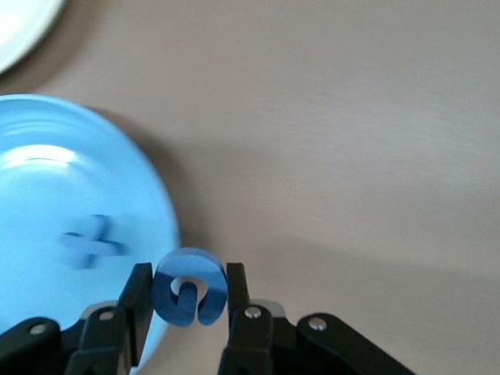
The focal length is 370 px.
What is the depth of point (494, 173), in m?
0.225
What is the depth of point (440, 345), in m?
0.229
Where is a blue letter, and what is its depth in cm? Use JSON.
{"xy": [186, 287], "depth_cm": 14.9}
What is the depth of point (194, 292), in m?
0.148
